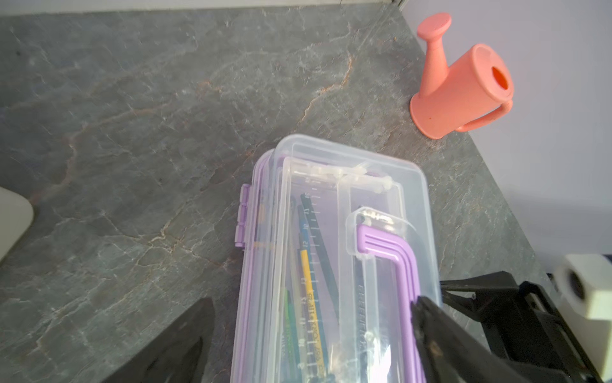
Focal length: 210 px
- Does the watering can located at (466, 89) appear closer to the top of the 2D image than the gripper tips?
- Yes.
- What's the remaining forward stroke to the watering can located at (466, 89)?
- Approximately 288 millimeters.
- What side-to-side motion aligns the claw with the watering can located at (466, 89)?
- Maybe 239 millimeters to the right.
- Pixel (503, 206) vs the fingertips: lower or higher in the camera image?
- In the camera image, pixel (503, 206) appears higher than the fingertips.
